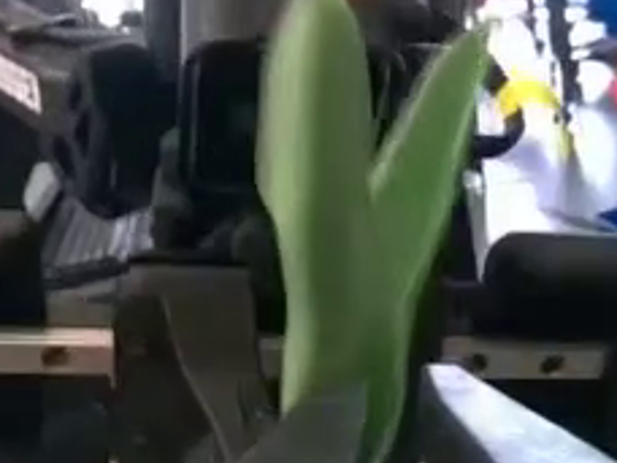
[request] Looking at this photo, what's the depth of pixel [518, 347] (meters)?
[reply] 0.216 metres
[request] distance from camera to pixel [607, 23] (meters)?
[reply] 3.633 metres
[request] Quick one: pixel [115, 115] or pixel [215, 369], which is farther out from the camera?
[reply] Pixel [115, 115]
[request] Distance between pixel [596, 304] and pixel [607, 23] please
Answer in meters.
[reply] 3.712 metres
